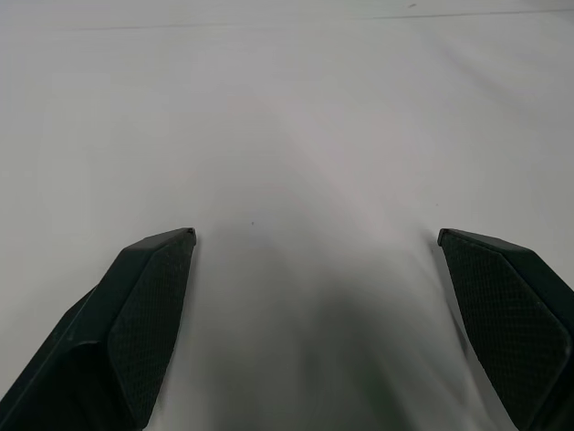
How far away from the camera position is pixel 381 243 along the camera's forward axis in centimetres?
11.3

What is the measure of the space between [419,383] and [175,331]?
5.9cm

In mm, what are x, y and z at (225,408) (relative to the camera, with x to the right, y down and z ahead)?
(-14, 44, 82)

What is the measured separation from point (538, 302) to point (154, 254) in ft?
0.234

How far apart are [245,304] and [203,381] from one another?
21 mm

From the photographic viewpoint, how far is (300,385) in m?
0.086

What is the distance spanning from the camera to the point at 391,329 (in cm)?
9.6

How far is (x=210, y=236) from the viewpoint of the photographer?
111 mm

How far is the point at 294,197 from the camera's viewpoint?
0.123 meters

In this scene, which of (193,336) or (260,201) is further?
(260,201)

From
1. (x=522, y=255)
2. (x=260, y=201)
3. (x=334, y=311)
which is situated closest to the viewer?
(x=522, y=255)

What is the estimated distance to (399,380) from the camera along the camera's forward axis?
3.47 inches

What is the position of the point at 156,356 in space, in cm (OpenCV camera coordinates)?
(-2.6, 2.8, 7.1)

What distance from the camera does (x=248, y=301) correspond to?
3.84 inches

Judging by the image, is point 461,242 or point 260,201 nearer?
point 461,242

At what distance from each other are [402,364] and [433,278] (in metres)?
0.027

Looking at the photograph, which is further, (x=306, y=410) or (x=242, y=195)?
(x=242, y=195)

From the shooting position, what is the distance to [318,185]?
127 mm

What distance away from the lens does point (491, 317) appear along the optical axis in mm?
75

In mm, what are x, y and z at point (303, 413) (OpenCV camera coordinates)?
(4, 46, 83)

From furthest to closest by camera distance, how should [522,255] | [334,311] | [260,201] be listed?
[260,201] → [334,311] → [522,255]

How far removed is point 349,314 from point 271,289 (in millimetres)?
22

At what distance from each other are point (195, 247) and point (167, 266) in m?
0.029
